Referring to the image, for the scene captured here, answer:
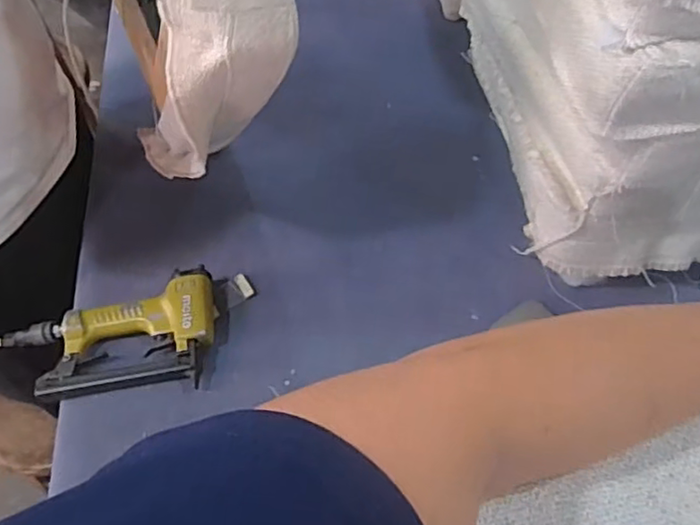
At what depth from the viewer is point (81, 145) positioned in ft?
2.845

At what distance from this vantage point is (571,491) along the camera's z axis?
0.954ft

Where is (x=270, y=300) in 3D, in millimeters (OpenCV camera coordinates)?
(-97, 46, 748)

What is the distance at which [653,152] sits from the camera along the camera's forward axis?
52.6cm

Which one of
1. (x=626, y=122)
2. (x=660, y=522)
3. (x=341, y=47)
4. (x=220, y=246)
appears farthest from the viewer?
(x=341, y=47)

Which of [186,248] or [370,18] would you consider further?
[370,18]

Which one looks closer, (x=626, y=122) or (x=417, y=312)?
(x=626, y=122)

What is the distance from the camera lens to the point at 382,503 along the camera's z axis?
0.564 ft

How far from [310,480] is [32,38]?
752 mm

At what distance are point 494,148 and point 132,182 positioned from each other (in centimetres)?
50.7

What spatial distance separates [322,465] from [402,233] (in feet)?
2.056

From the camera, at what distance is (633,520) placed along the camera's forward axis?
28.4 cm

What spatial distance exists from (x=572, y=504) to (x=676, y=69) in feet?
1.093

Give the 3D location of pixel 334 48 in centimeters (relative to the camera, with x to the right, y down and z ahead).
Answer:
(-2.5, -34.6, 97.5)

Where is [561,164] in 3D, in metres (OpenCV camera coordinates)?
(0.230, -0.107, 0.649)

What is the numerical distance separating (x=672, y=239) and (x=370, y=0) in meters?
0.658

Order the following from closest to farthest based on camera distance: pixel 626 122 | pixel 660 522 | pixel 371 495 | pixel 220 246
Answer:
pixel 371 495
pixel 660 522
pixel 626 122
pixel 220 246

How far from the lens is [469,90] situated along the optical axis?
3.020 ft

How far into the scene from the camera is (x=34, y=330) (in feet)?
2.338

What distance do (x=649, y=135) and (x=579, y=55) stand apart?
92 mm

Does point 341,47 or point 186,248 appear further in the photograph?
point 341,47

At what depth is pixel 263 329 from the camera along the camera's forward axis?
0.729m

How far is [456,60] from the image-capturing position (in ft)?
3.130
